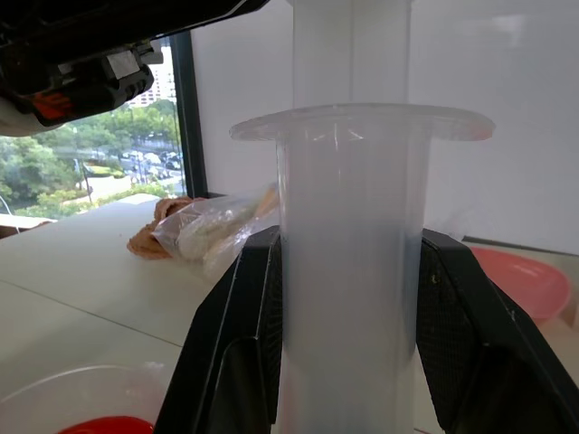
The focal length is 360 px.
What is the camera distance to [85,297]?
43.9 cm

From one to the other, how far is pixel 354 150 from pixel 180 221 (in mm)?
448

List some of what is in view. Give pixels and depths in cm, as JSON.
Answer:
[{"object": "syringe", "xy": [348, 270], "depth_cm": 7.8}]

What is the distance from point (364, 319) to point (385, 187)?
3.0cm

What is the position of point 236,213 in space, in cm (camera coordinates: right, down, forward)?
(-6.5, -0.4, 49.4)

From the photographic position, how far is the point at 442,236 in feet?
0.269

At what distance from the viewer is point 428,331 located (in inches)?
2.94

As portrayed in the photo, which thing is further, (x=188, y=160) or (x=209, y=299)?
(x=188, y=160)

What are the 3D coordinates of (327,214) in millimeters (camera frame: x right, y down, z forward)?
(10, 0, 78)

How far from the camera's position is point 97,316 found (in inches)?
15.74

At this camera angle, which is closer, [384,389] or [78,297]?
[384,389]

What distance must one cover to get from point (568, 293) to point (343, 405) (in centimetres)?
35.8

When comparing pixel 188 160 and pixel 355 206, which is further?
pixel 188 160

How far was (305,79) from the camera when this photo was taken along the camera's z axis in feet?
0.273

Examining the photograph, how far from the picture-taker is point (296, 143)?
0.079m

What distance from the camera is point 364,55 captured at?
0.080 metres

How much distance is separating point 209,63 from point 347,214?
82.6cm

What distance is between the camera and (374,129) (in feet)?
0.241
